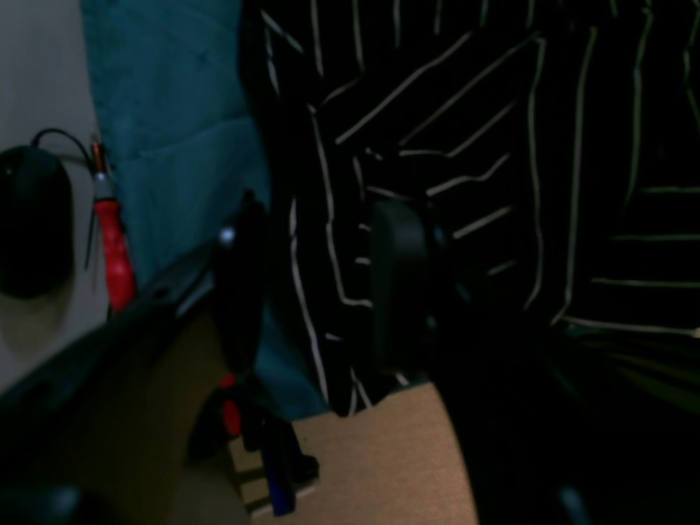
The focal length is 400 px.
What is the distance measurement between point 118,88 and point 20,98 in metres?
0.08

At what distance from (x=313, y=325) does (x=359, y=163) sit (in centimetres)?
10.8

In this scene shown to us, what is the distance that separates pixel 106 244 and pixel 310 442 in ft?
2.86

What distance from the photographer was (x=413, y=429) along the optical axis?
0.96m

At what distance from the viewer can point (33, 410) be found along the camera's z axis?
5.1 cm

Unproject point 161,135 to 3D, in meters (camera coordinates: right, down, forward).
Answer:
(-0.135, -0.091, 0.278)

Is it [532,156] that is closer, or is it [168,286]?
[168,286]

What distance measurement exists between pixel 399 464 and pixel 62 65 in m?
0.98

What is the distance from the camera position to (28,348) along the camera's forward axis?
281 mm

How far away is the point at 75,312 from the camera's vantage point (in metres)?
0.28

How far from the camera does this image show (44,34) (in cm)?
29.1

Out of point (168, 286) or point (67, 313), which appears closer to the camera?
point (168, 286)

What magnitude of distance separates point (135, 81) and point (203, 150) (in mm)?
76

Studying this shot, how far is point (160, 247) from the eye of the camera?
0.27m

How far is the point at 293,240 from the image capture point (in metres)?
0.26

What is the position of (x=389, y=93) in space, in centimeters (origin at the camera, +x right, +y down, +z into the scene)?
(2.4, -10.5, 24.9)

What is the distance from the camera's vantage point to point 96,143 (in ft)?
0.92

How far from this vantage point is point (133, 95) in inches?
11.07

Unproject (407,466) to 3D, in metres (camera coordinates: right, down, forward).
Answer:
(0.137, 0.492, 0.955)

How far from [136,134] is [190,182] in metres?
0.06

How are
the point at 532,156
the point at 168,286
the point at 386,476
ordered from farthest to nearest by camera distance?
1. the point at 386,476
2. the point at 532,156
3. the point at 168,286

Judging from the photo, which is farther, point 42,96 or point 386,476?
point 386,476

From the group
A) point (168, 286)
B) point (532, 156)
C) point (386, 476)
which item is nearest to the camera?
point (168, 286)
